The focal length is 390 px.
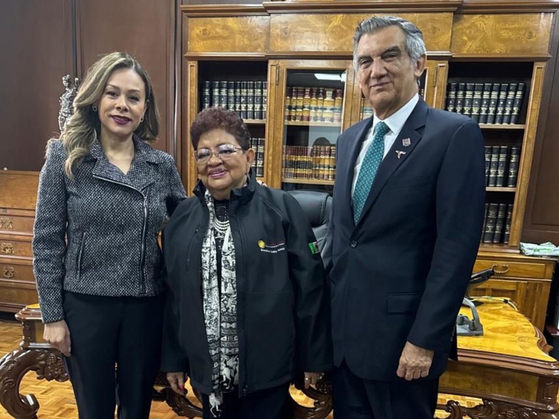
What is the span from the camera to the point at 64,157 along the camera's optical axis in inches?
45.0

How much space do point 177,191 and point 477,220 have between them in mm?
895

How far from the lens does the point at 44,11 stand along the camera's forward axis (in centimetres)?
327

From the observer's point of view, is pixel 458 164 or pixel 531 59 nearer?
pixel 458 164

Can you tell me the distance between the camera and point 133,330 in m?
1.17

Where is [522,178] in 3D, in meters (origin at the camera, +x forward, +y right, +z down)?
(2.50, 1.52, -0.20)

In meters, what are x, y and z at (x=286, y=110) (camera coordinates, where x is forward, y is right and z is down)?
(2.69, 0.05, -0.68)

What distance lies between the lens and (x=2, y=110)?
136 inches

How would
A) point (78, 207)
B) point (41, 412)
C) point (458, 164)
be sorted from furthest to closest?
point (41, 412)
point (78, 207)
point (458, 164)

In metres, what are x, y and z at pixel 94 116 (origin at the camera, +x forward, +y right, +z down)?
(1.22, -0.58, -0.29)

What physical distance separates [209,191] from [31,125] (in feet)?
10.3

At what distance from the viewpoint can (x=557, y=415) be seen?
129cm

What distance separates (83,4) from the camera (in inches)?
126

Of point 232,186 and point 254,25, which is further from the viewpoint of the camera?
point 254,25

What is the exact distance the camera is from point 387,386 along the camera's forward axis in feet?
3.38

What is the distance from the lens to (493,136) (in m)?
2.75

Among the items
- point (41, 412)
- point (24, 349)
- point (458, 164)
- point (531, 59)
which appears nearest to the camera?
point (458, 164)

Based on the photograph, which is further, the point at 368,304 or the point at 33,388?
the point at 33,388

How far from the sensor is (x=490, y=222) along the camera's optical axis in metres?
2.67

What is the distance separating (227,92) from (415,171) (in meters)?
2.10

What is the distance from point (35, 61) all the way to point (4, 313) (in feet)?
7.19

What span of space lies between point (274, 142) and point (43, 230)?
1767 millimetres

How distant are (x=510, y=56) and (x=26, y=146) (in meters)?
3.84
